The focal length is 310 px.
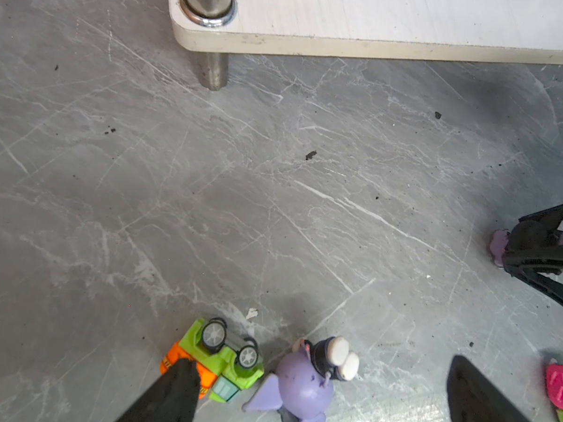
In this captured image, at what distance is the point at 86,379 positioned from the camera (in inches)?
7.59

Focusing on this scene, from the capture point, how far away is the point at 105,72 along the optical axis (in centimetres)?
23.2

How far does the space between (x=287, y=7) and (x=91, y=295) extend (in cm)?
19.9

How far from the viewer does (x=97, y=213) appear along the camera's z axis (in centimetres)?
21.2

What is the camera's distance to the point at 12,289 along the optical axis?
197 millimetres

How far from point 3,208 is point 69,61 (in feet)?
0.322

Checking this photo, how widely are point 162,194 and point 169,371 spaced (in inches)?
5.73

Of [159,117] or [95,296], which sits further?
[159,117]

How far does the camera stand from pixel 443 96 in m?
0.278

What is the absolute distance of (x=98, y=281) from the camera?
0.204 meters

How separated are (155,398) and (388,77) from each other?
0.909 feet

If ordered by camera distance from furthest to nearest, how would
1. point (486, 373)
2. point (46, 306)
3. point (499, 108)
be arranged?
point (499, 108) > point (486, 373) > point (46, 306)

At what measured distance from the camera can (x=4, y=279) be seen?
7.78 inches

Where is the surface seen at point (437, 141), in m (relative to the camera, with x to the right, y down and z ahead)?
(0.142, -0.059, 0.266)

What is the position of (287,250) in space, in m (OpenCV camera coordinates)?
(0.005, 0.025, 0.224)

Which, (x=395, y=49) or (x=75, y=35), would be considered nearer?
(x=395, y=49)

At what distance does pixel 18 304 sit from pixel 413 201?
26.4 cm

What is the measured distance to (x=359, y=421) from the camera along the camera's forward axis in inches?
8.19

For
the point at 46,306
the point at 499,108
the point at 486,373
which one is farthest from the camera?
the point at 499,108

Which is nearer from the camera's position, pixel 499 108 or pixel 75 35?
pixel 75 35

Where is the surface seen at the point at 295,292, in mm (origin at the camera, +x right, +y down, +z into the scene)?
(11, 52, 219)

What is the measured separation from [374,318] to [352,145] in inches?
4.99

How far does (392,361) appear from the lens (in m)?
0.219
